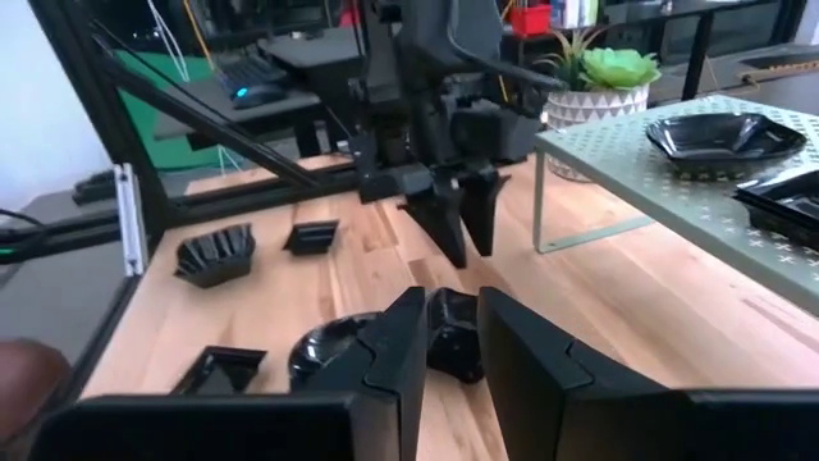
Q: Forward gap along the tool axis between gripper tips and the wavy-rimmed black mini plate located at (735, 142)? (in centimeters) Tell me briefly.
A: 20.0 cm or so.
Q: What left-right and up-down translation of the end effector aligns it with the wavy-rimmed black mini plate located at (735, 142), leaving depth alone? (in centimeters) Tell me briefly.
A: Jog 21.7 cm to the right and 1.2 cm up.
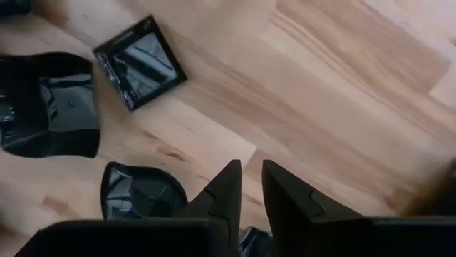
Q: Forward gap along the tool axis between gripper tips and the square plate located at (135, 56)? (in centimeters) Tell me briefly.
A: 11.6 cm or so.
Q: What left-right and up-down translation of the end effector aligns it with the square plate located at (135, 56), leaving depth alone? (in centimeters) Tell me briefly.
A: Jog 9.5 cm to the left and 4.4 cm up.
